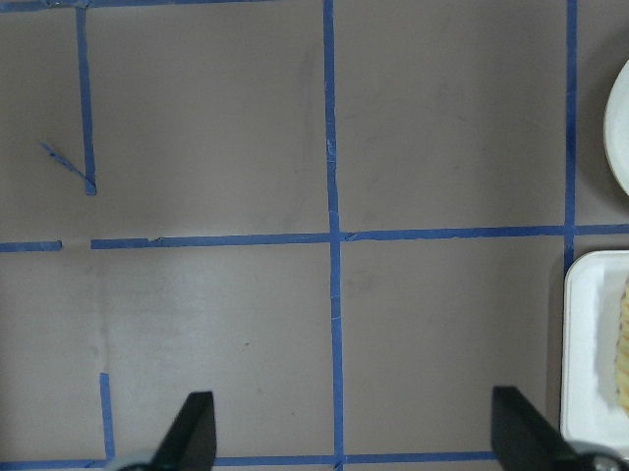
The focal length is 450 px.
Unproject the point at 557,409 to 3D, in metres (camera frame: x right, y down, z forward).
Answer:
(0.252, 0.189, 0.481)

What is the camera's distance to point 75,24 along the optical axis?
447 mm

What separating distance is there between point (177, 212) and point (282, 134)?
0.438ft

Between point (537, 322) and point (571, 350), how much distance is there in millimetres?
46

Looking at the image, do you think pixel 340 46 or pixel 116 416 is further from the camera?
pixel 116 416

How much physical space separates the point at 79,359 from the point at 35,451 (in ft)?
0.39

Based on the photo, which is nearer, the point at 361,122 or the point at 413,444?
the point at 361,122

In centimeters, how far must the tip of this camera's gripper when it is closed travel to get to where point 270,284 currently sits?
31.8

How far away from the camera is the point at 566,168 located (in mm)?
456

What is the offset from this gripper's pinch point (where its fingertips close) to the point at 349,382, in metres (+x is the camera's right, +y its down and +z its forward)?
(0.020, 0.099, 0.321)

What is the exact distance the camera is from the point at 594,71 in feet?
1.47

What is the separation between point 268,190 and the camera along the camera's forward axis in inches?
18.18

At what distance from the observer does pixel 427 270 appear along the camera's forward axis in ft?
1.54

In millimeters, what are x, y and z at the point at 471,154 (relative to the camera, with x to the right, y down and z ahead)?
(151, -78, 456)

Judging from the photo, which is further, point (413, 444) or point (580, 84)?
point (413, 444)

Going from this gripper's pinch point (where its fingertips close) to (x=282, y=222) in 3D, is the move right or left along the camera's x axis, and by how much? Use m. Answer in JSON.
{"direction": "left", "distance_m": 0.050}

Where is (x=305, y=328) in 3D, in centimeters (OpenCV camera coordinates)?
(-1.6, 10.1, 47.5)

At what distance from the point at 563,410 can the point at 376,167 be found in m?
0.32

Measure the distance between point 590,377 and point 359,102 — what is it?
0.37m

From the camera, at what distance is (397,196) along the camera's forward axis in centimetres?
46.1

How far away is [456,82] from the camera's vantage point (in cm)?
44.9

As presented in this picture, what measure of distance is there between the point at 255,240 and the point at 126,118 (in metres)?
0.18

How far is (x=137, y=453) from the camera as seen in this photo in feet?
1.61

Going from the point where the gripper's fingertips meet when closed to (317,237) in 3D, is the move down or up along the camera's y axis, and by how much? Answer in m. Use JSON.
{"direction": "up", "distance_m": 0.054}

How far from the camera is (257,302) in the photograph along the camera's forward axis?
47.3 centimetres
